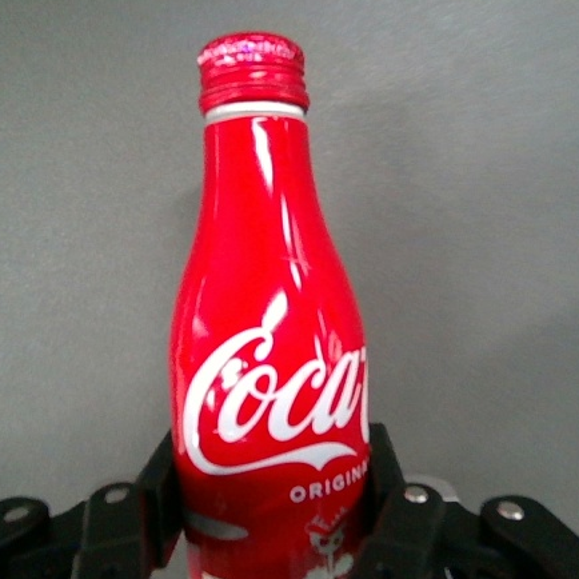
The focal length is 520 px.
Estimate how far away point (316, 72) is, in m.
0.204
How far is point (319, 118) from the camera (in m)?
0.205
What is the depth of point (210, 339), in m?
0.112
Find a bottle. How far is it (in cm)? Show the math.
Location: (267, 356)
Opposite edges: (175, 316), (356, 308)
Size in the image = sqrt((356 - 175)^2 + (316 - 308)^2) = 181 px
Actual size: about 4.2 cm
Distance = focal length * actual size / size in the image = 520 * 4.2 / 181 = 12.1 cm
